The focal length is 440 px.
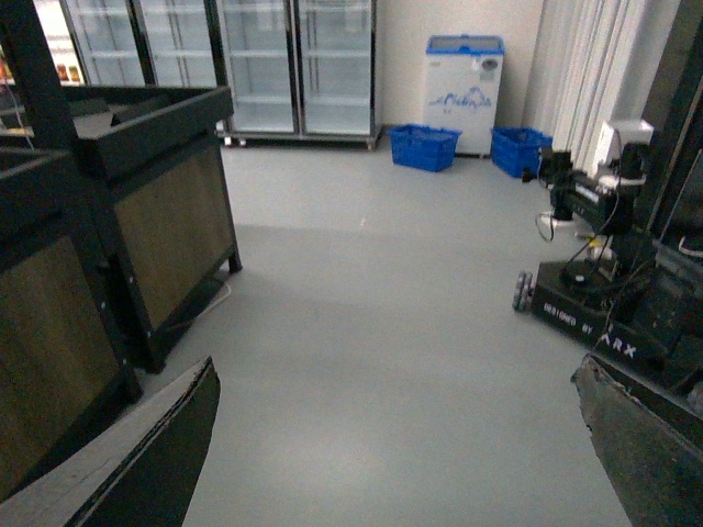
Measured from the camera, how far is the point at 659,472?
0.076 metres

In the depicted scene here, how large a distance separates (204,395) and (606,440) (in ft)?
0.276

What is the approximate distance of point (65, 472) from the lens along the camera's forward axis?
6.6 centimetres

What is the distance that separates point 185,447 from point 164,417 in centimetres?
1.0

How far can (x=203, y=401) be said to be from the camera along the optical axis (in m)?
0.092

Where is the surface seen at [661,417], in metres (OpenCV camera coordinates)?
(0.055, 0.026, 0.077)

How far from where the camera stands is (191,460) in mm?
88

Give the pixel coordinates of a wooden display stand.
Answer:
[166,208]

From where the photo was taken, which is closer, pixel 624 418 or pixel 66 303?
pixel 624 418

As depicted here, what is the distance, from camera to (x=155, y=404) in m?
0.082

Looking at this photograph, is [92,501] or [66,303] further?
[66,303]

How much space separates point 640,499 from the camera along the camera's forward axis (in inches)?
3.19

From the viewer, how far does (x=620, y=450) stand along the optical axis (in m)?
0.085

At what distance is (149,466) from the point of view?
0.242ft

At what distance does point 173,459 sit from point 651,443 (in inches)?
3.43

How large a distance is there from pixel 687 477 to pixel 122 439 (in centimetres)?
9.3

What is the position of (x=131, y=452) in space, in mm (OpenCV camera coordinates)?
(-36, 30, 70)
